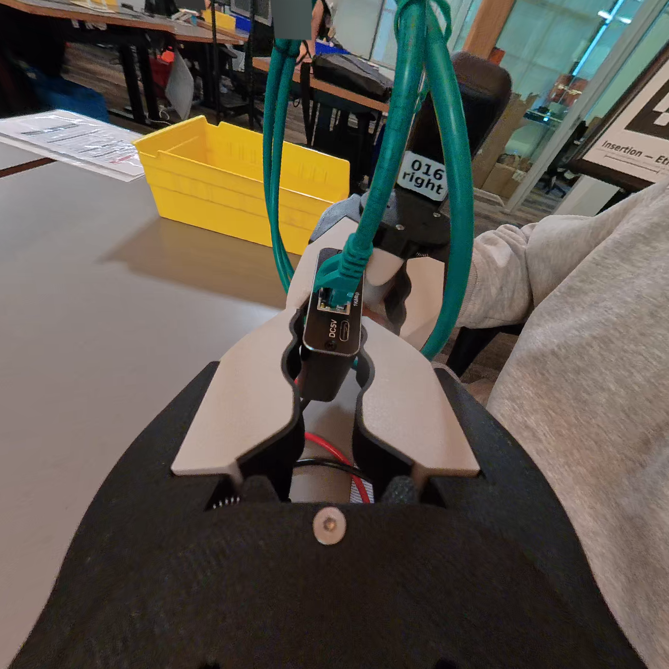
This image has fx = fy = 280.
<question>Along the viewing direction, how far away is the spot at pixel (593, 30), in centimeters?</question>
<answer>Close to 401.1 centimeters.</answer>
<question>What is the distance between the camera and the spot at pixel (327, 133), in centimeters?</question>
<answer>About 165.8 centimeters.</answer>
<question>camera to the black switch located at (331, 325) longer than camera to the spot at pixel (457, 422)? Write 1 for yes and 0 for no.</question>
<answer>1</answer>
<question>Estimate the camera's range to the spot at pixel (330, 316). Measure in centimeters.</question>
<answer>10.7 centimeters from the camera.</answer>
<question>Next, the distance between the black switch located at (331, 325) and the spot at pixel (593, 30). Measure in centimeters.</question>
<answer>Roughly 691.6 centimeters.</answer>
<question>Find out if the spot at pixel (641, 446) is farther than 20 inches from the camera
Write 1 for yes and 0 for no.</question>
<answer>0</answer>
